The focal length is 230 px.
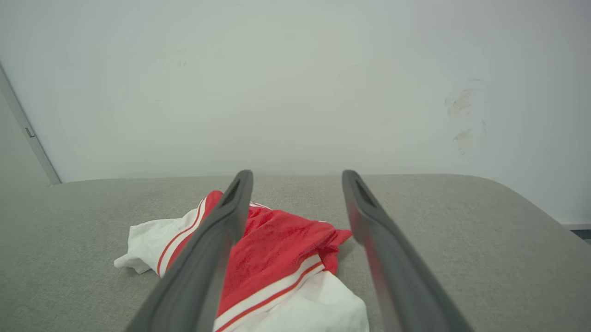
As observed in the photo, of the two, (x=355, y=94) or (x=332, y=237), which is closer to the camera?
(x=332, y=237)

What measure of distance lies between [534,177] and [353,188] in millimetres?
843

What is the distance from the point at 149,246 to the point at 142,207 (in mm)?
182

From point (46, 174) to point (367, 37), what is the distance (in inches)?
47.71

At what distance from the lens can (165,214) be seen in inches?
14.73

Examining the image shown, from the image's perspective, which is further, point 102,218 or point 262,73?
point 262,73

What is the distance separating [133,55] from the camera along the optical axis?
0.625 meters

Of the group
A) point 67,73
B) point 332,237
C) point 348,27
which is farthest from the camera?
point 67,73

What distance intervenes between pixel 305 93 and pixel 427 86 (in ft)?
1.015

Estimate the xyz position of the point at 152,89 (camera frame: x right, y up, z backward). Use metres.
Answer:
(-0.421, 0.221, -0.658)

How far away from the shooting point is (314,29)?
1.785 ft

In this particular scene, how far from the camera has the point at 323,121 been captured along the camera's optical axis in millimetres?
629

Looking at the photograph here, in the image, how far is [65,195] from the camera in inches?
19.08

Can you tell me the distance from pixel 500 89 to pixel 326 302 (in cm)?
67.4

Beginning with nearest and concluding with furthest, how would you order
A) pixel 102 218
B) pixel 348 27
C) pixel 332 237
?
pixel 332 237 → pixel 102 218 → pixel 348 27

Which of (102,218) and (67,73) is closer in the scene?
(102,218)

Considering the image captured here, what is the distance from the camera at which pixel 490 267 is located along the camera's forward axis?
24.5 centimetres

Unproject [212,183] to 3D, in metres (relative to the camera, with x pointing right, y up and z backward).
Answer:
(-0.175, -0.042, -0.482)

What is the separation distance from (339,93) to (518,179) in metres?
0.577

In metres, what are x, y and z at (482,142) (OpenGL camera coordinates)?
(0.512, 0.059, -0.593)

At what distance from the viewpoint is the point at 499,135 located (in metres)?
0.580

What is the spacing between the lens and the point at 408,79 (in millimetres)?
559

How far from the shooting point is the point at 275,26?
0.552 meters
